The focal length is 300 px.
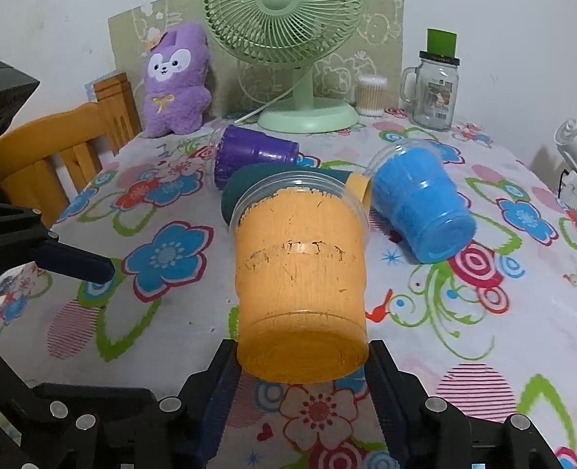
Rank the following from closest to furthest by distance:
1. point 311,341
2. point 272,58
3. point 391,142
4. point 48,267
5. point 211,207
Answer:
1. point 311,341
2. point 48,267
3. point 211,207
4. point 272,58
5. point 391,142

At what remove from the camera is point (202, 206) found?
0.300 meters

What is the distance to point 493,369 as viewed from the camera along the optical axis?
0.451ft

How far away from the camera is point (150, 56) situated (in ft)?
1.495

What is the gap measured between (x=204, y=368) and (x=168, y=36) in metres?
0.577

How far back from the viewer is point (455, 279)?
19.8 centimetres

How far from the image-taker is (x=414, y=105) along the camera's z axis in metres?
0.465

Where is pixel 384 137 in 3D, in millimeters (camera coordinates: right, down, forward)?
(145, -153, 425)

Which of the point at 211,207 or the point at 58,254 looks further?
the point at 211,207

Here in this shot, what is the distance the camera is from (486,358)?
144mm

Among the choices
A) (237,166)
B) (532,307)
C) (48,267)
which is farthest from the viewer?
(237,166)

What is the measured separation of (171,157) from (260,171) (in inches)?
10.13

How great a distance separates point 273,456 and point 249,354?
2.55 inches

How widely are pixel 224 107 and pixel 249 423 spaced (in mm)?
596

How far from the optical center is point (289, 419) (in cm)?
13.3

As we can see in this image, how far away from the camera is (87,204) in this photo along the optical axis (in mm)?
342

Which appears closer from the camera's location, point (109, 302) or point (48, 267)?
point (48, 267)

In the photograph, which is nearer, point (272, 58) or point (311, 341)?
point (311, 341)

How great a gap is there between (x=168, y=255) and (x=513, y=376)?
280mm

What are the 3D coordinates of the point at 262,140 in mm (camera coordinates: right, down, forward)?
(-25, -91, 276)

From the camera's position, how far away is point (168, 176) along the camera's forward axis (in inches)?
14.54

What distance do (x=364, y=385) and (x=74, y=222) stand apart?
1.225ft

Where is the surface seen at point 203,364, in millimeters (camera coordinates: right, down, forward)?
(-52, 77, 162)
